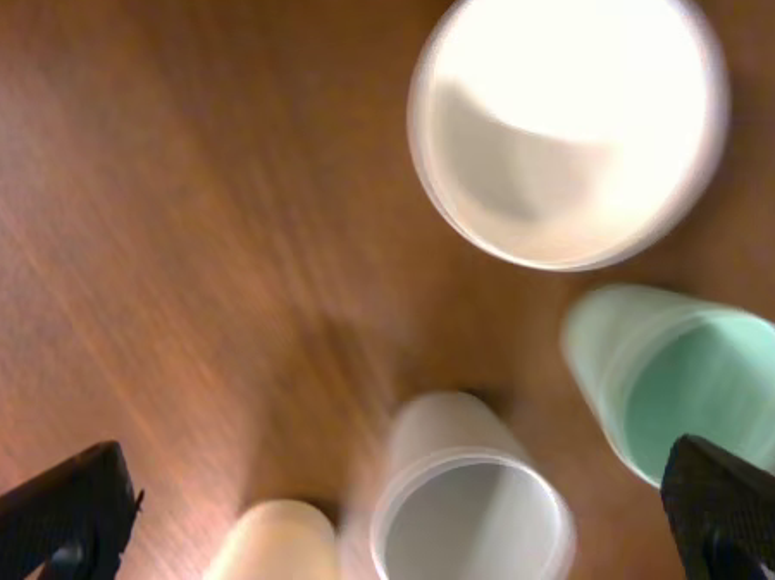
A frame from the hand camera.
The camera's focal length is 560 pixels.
Relative to the pale green cup near (x=688, y=367), is the gripper on the left side?
Yes.
So if the white bowl near (x=569, y=104) were to go to where the pale green cup near (x=688, y=367) is, what's that move in the camera's left/right, up/down and forward/back? In inches, please. A rough figure will do.
Right: 3 in, then down: 5 in, then forward: 1 in.
